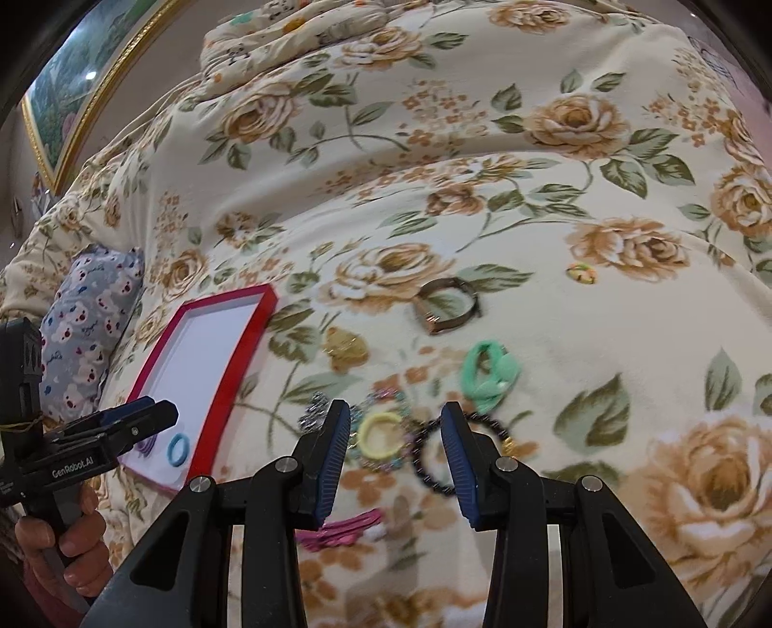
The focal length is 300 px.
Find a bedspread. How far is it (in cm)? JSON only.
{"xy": [347, 155], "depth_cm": 45.0}
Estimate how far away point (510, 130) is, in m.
0.372
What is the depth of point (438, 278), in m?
0.294
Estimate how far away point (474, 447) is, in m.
0.088
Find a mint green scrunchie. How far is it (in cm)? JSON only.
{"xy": [486, 393], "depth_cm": 18.9}
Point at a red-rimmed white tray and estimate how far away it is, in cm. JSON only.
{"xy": [197, 365], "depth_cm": 34.7}
